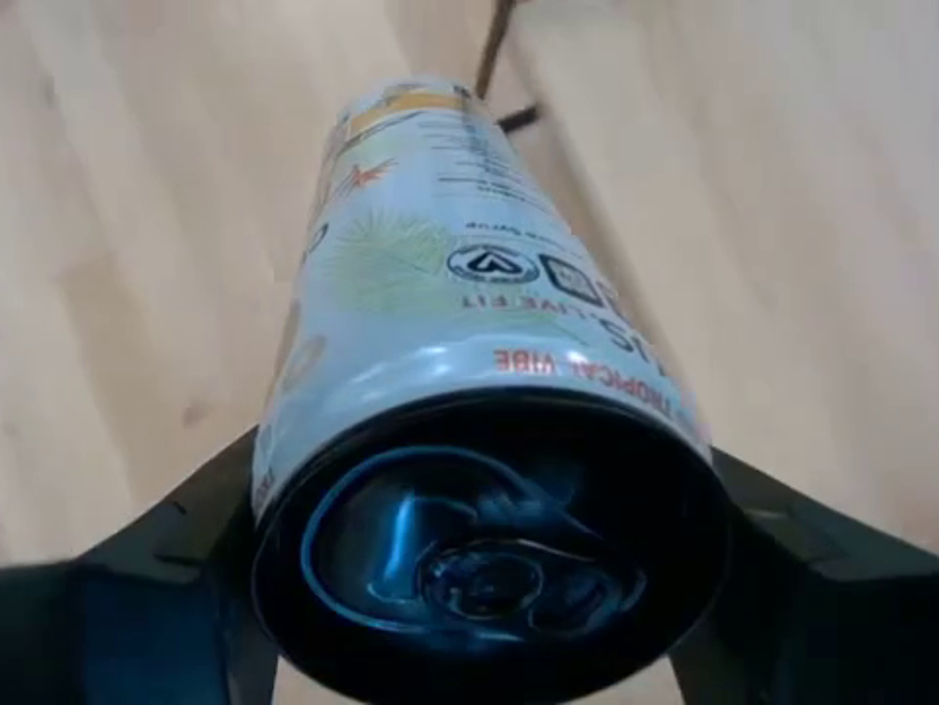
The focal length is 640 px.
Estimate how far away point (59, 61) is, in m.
0.442
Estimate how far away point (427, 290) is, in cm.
7.9
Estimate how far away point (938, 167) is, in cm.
28.9
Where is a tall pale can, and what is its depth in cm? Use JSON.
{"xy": [470, 373], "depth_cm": 6.6}
